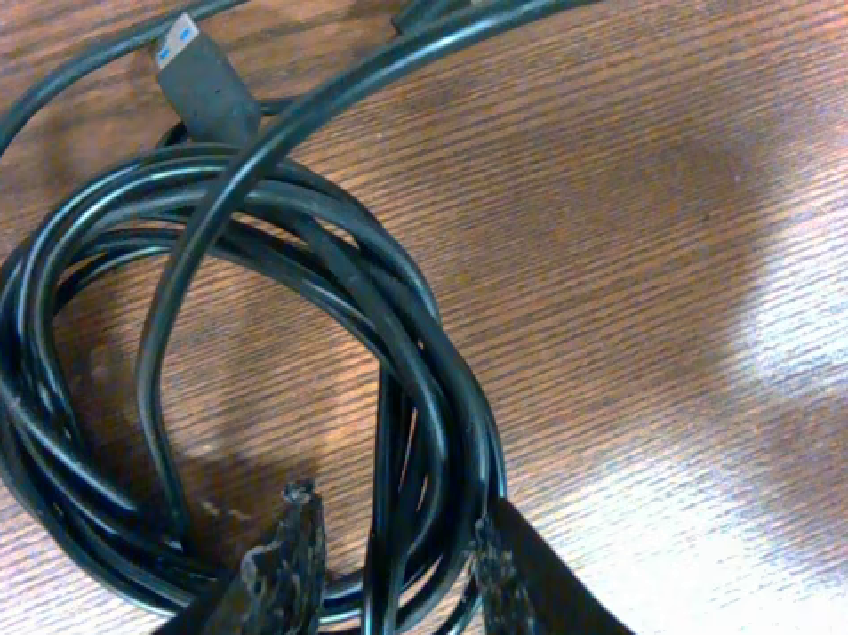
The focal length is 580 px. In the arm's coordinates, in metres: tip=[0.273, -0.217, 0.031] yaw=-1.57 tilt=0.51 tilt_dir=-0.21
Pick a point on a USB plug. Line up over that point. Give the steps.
USB plug: at (201, 80)
Spot straight below the gripper: (402, 503)
Gap right in the image ≈ -0.040 m
Gap up in the image ≈ 0.082 m
Image right, in the arm's axes = (cos(yaw), sin(yaw)) = (cos(-1.57), sin(-1.57)) = (0.001, -1.000)
Image up, in the arm's axes = (-sin(yaw), cos(yaw)) = (1.000, 0.001)
Move = gap right × image right + gap up × image up = -0.040 × (0.001, -1.000) + 0.082 × (1.000, 0.001) = (0.082, 0.040) m
Target = tip + move = (0.273, -0.217) + (0.082, 0.040) = (0.355, -0.177) m
Length of the move = √(0.082² + 0.040²) = 0.091 m
Already lined up (within 0.02 m)? 0.091 ≥ 0.02, so no
